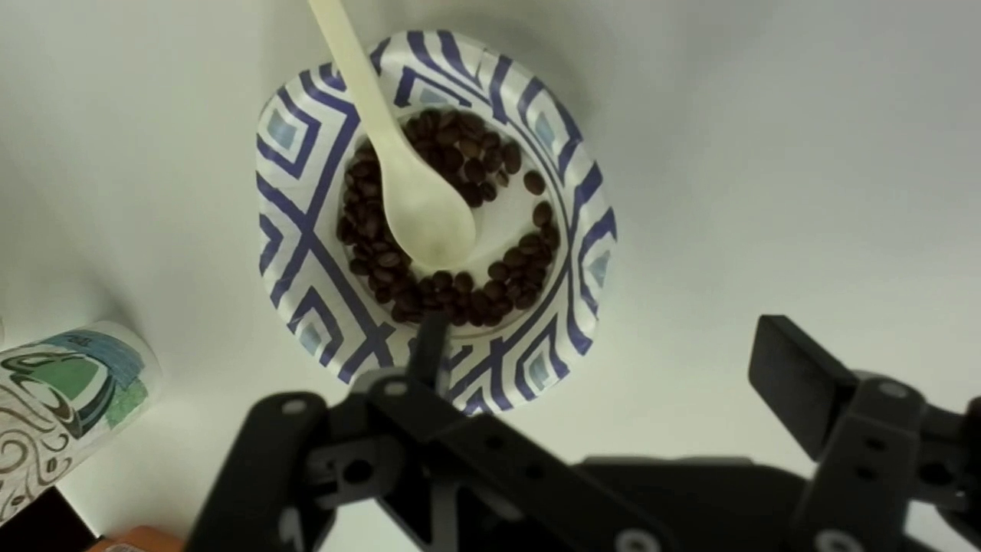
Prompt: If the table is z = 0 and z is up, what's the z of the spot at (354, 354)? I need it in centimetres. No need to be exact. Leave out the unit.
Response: 3

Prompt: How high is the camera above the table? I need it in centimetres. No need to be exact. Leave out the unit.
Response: 22

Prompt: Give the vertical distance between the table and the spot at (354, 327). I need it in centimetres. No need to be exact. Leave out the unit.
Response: 2

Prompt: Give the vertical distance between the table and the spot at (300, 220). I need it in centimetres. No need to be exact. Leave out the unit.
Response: 2

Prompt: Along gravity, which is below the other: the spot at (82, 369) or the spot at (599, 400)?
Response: spot at (599, 400)

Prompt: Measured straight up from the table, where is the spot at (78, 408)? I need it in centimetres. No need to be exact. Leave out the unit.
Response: 5

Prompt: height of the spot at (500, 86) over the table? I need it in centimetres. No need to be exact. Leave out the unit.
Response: 3

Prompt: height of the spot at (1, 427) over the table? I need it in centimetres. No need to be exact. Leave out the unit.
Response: 8

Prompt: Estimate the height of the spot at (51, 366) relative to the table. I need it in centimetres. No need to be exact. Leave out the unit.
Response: 5

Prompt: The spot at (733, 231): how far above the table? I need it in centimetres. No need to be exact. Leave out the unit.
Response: 0

